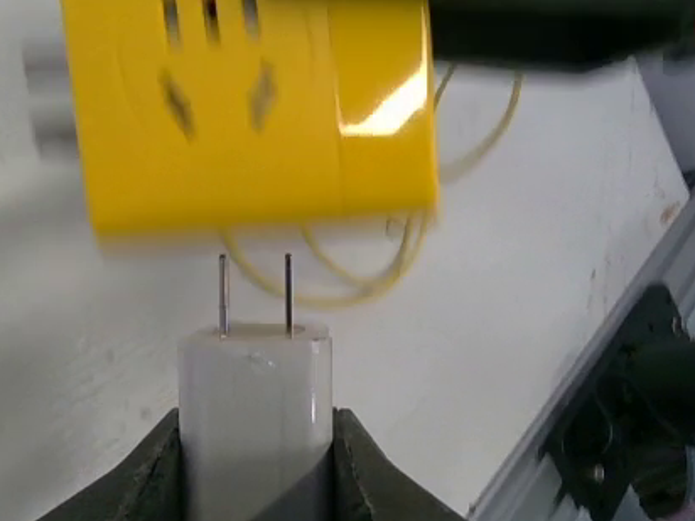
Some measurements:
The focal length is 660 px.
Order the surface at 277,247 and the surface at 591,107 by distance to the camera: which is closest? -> The surface at 277,247.
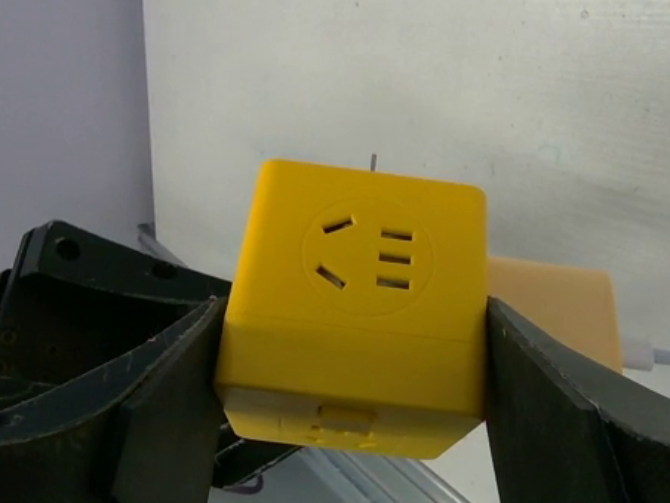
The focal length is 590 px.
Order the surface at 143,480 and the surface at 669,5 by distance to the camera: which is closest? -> The surface at 143,480.
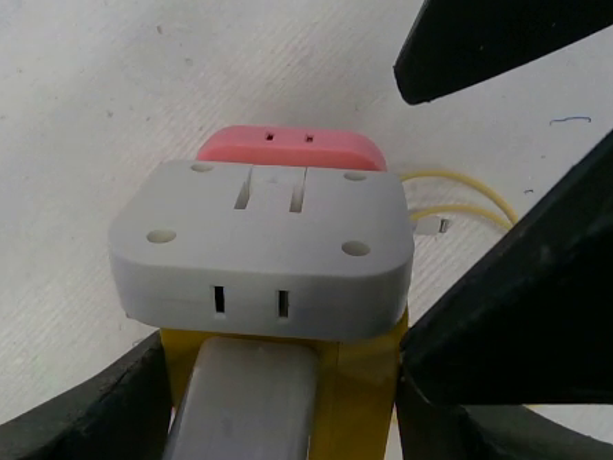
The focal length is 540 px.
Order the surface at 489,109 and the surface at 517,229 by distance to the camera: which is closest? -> The surface at 517,229.
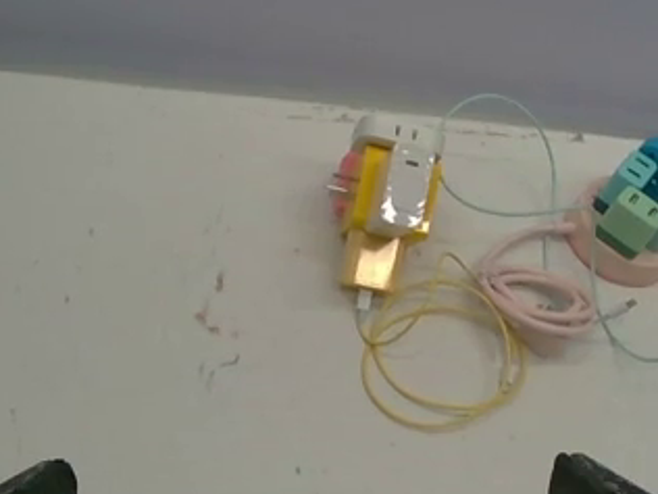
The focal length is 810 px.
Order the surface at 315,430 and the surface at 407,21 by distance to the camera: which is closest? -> The surface at 315,430.
